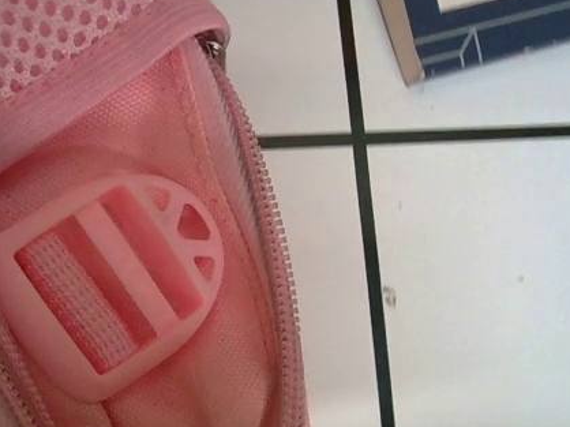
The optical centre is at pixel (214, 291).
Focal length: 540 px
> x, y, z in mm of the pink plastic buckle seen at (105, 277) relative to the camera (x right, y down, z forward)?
(-21, -3, 106)
